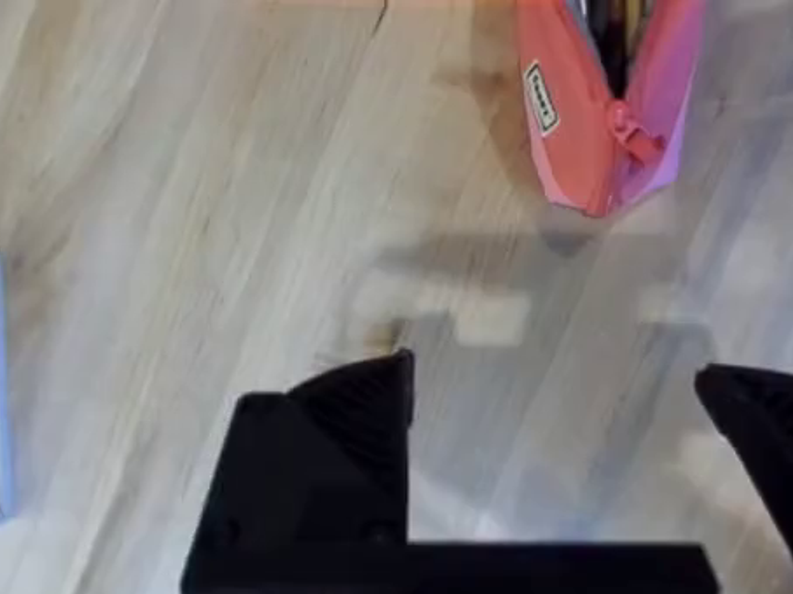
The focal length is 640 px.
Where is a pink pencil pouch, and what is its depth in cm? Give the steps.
Location: (606, 137)
Endpoints: (528, 108), (685, 108)
Apparent size = 685 - 528 = 157 px
Real size ≈ 8.2 cm
Distance from the camera = focal length * real size / apparent size = 640 * 8.2 / 157 = 33.4 cm
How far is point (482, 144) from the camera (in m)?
0.389
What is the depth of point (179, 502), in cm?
42.3
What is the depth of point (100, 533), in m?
0.432
